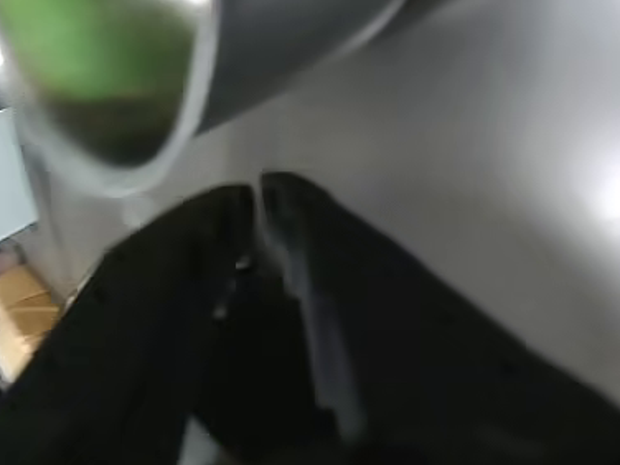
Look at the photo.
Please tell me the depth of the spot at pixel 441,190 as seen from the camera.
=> 26.2 cm
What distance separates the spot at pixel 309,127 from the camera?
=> 30.1 cm
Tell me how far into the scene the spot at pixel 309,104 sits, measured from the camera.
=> 29.4 cm
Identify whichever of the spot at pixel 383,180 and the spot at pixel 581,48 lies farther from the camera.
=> the spot at pixel 383,180
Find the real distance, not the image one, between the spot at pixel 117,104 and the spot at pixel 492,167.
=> 14.5 cm
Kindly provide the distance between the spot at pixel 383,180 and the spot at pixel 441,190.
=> 2.9 cm
